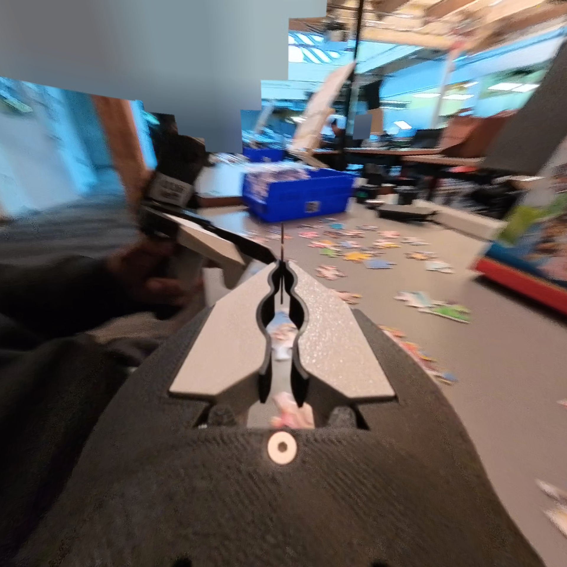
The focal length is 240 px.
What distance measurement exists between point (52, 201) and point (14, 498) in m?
5.17

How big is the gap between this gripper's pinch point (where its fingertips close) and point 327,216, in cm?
57.4

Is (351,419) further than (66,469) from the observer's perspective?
No

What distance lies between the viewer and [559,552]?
5.12 inches

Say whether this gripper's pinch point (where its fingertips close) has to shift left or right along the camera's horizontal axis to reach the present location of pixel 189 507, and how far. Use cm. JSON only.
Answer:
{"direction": "left", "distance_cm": 1.7}

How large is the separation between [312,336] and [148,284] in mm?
219

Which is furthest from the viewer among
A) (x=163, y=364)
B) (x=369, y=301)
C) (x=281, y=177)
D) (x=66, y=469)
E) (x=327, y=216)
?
(x=281, y=177)

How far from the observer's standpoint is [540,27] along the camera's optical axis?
159.83 inches

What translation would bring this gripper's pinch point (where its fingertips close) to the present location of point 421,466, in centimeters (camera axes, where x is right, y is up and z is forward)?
(2.7, -5.1, -10.5)

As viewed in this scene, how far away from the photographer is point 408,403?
6.2 centimetres

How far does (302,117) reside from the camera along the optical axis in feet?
4.65

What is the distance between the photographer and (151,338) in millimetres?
268

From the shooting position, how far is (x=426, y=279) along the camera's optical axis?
37.8 cm

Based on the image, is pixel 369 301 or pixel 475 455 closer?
pixel 475 455

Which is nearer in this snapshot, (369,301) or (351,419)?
(351,419)

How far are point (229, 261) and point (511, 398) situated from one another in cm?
26.7

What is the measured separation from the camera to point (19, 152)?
3240 mm

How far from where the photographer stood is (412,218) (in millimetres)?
618

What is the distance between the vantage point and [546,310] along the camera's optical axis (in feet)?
1.02

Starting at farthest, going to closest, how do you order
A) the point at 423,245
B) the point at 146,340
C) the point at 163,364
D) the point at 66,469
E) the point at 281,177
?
the point at 281,177 → the point at 423,245 → the point at 146,340 → the point at 66,469 → the point at 163,364

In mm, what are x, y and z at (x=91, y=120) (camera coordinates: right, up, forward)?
(-3659, 3102, 4531)

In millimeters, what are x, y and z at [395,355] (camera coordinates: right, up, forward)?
(35, -23, 75)

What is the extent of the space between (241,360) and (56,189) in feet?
17.73

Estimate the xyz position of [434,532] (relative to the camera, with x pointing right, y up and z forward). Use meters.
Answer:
(0.025, -0.041, 0.040)

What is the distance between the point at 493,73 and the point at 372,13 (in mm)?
2733

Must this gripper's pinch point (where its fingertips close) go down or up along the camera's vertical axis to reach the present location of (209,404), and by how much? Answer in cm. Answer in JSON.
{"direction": "down", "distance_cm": 4.6}

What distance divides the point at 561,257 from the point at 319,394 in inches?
15.88
